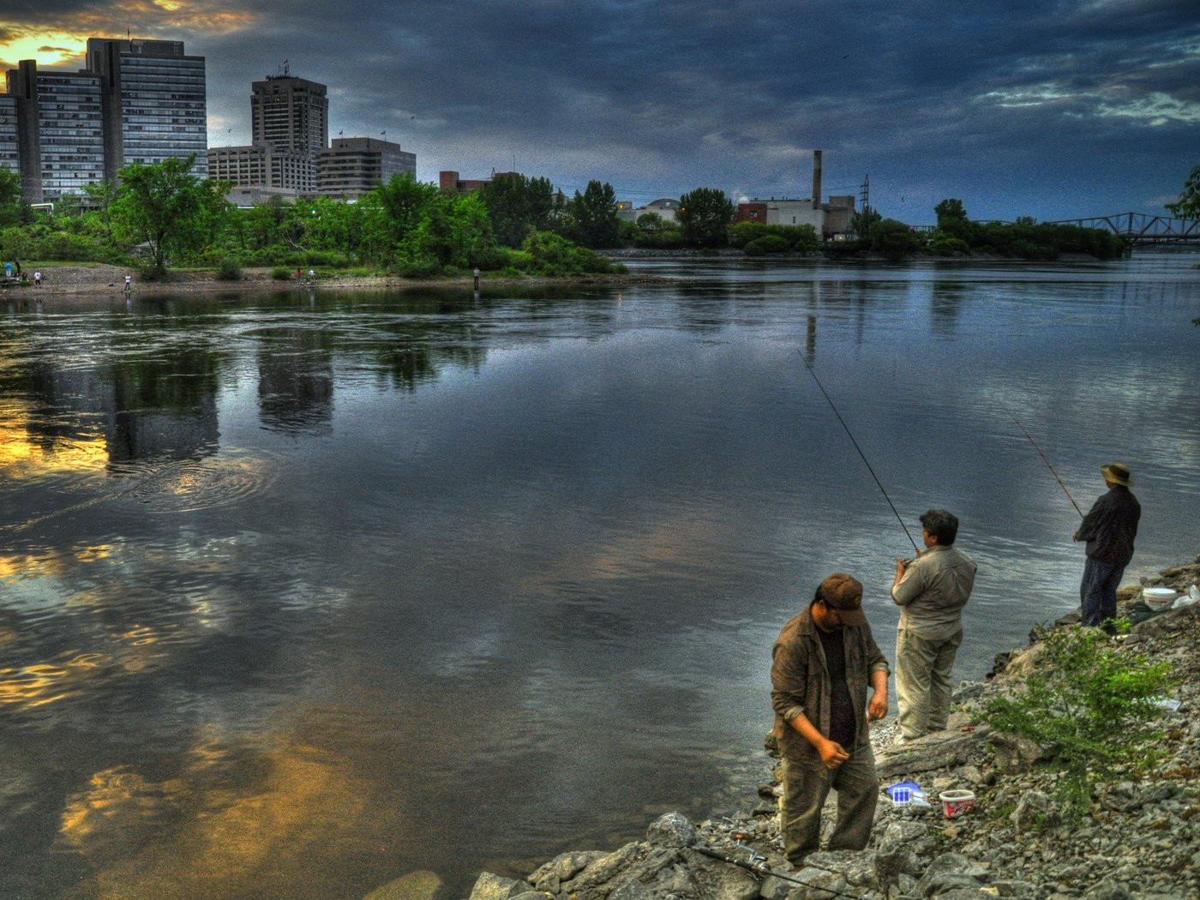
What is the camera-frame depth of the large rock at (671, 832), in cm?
663.7
